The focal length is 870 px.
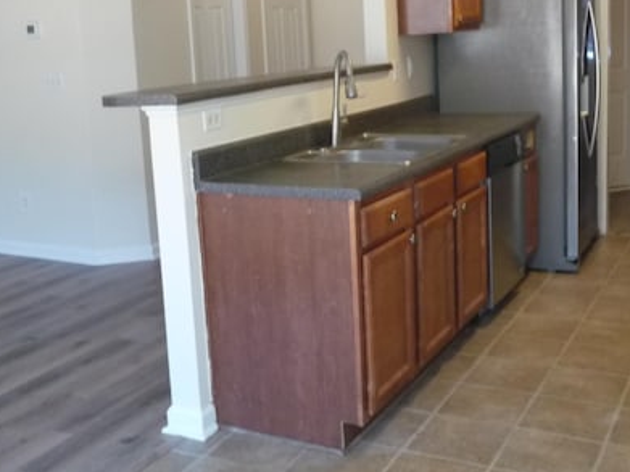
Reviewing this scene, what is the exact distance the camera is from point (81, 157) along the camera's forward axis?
17.3ft

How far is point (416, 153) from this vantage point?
3463 mm

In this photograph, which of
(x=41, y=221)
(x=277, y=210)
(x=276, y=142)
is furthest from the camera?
(x=41, y=221)

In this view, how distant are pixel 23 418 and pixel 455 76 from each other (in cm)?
290

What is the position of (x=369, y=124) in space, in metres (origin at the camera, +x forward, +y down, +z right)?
(4.04, -0.52, 0.25)

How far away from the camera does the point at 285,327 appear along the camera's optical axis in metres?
2.83

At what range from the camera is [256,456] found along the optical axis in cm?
283

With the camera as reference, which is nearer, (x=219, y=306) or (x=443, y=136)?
(x=219, y=306)

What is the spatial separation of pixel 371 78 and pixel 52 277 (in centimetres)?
231

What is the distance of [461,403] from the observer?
315cm

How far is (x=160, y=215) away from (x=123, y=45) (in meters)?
2.54

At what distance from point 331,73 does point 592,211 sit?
2271mm

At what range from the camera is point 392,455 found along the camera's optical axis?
2803 millimetres

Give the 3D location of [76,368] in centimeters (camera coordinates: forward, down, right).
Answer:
(367, 56, -100)

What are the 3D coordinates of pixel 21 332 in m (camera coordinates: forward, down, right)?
(4.17, 0.46, -1.41)

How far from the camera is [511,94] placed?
4.68m

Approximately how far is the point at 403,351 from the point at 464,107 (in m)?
2.16

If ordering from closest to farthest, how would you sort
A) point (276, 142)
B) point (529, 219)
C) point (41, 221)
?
1. point (276, 142)
2. point (529, 219)
3. point (41, 221)

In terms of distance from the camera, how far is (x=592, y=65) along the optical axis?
4.70 m

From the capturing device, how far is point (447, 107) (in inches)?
192

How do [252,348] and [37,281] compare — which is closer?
[252,348]

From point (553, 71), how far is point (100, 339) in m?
2.65

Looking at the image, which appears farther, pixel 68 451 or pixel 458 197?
pixel 458 197
